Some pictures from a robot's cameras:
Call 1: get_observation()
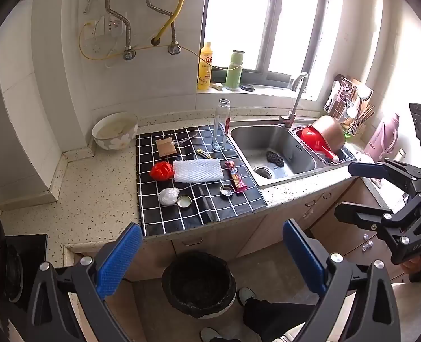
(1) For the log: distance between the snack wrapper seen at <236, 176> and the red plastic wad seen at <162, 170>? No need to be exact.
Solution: ~9in
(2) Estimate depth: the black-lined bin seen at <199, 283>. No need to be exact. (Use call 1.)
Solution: ~26in
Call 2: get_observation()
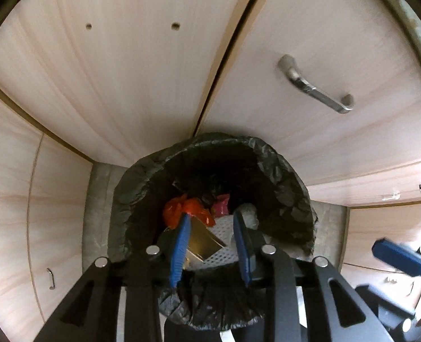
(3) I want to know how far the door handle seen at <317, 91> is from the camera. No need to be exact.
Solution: ~3in
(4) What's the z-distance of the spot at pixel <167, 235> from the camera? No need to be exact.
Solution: ~4in
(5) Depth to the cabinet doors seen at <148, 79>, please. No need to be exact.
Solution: ~5in
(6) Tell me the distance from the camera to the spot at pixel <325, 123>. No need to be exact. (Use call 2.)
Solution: ~6in
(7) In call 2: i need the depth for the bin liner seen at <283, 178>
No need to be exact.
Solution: ~8in
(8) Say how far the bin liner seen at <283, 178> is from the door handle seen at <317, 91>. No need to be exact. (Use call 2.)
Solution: ~5in
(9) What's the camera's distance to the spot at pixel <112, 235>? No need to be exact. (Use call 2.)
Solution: ~6in
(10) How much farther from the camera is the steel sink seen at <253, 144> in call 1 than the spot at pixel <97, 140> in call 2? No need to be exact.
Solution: 25in
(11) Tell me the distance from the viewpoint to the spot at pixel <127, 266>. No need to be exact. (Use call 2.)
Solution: ~3in
